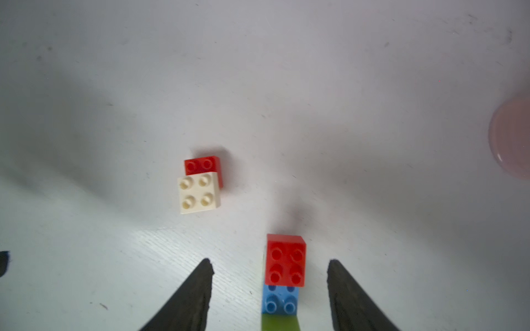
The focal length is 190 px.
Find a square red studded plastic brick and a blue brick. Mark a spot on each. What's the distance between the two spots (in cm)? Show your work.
Square red studded plastic brick: pixel (286, 247), depth: about 14.7 cm
Blue brick: pixel (280, 297), depth: about 16.1 cm
Offset in the image plane: about 4.6 cm
Depth offset = 16.1 - 14.7 = 1.4 cm
Total distance = sqrt(offset in the image plane^2 + depth offset^2) = sqrt(4.6^2 + 1.4^2) = 4.8 cm
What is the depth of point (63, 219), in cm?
19.3
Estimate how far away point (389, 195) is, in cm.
21.0
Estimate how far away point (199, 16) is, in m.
0.212
